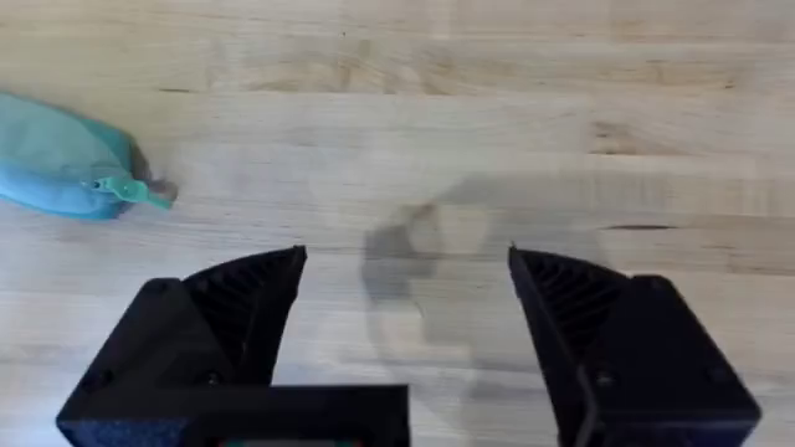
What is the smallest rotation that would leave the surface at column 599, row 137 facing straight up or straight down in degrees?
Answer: 0
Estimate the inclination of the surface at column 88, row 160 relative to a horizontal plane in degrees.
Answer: 62
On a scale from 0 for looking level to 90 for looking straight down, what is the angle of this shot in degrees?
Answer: 85
